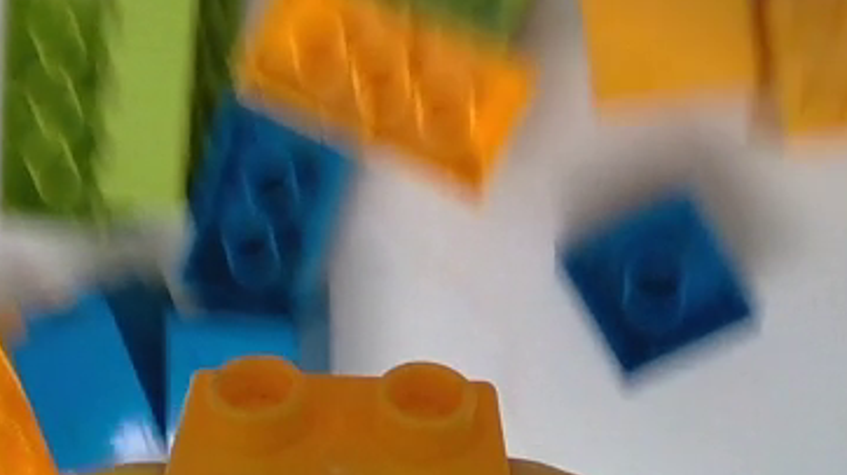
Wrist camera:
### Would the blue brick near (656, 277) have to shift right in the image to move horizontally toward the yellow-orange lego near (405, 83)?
No

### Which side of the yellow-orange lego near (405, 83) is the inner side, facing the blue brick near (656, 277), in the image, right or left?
Right

